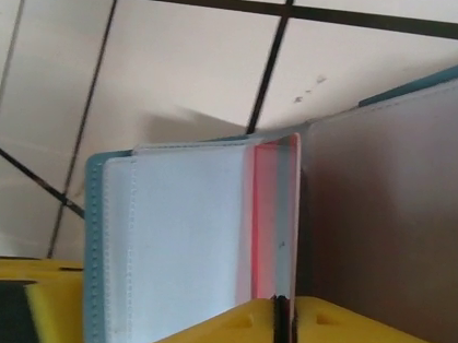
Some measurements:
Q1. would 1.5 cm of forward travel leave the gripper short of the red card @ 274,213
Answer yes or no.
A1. yes

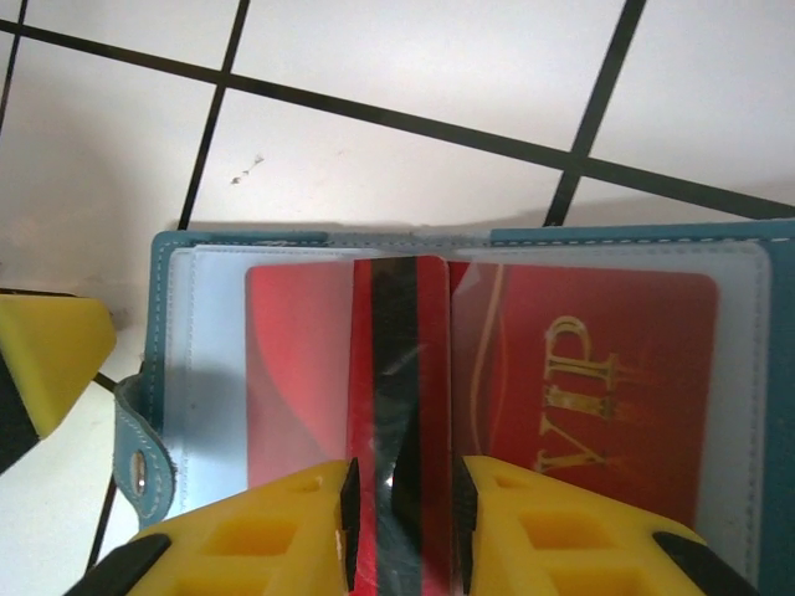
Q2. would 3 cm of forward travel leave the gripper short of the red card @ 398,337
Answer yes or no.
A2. no

